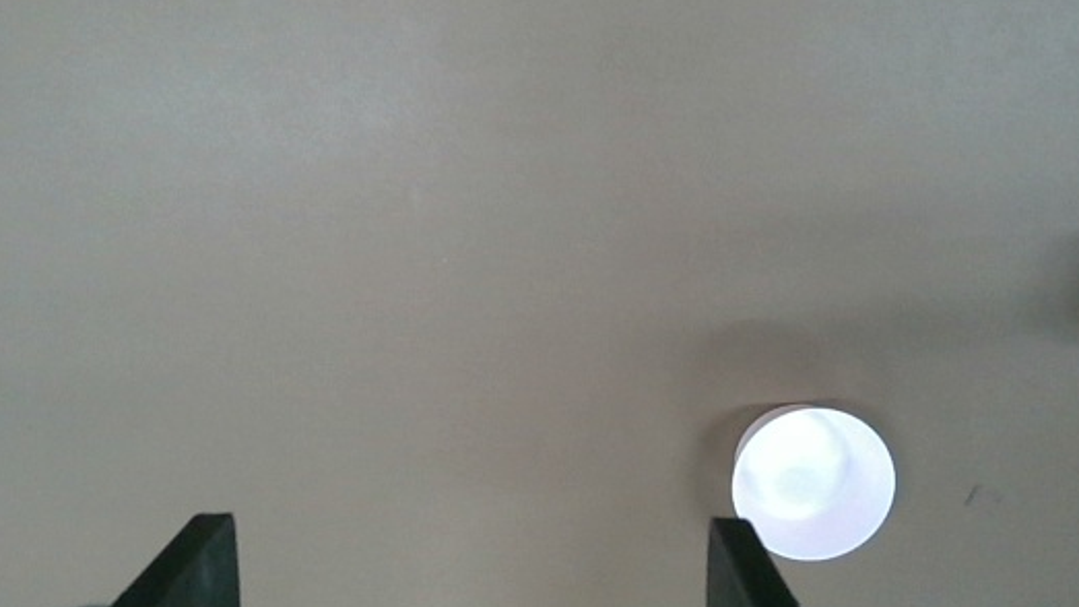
**Question:** what depth is the round pink bowl at pixel column 811, row 482 at
Answer in cm. Just the number.
**Answer:** 62.2

**Question:** Would you mind estimating how wide the round pink bowl at pixel column 811, row 482 is in cm? Just the number.
**Answer:** 12.3

